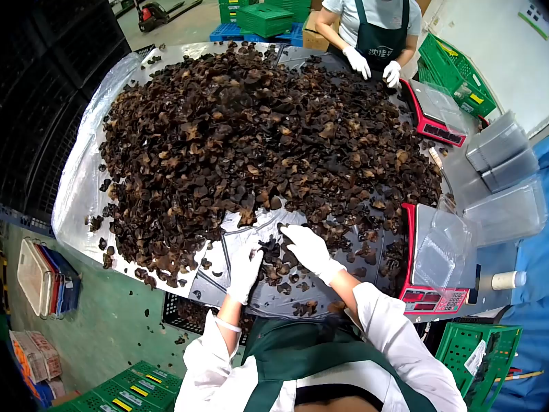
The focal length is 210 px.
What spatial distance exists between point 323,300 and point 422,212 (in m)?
0.362

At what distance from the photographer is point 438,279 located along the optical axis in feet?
1.362

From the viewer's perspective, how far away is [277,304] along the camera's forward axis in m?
0.500

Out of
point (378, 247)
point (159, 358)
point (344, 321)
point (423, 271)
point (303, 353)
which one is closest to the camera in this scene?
point (303, 353)

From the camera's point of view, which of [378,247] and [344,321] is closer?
[344,321]

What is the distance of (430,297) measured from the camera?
444 mm

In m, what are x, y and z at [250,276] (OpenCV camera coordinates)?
(-0.056, 0.160, 0.459)

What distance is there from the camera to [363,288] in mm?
373

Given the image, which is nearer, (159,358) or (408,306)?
(408,306)

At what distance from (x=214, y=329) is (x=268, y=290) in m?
0.179

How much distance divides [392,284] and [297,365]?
1.383 ft

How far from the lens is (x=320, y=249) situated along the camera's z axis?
0.471 metres

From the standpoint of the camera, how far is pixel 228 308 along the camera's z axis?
1.354ft

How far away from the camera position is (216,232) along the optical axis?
1.758 feet

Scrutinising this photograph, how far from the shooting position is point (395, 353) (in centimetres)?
23.1

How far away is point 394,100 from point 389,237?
0.634 metres

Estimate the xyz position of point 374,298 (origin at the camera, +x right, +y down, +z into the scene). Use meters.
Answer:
(0.190, 0.177, 0.346)

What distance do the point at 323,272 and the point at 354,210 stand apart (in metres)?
0.218

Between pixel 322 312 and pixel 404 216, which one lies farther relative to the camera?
pixel 404 216

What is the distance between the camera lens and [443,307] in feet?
1.461

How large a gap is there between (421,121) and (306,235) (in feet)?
2.156

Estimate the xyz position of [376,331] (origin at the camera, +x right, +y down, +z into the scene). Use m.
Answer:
(0.184, 0.229, 0.304)

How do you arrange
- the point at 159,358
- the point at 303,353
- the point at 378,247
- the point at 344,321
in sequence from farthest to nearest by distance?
the point at 159,358
the point at 378,247
the point at 344,321
the point at 303,353
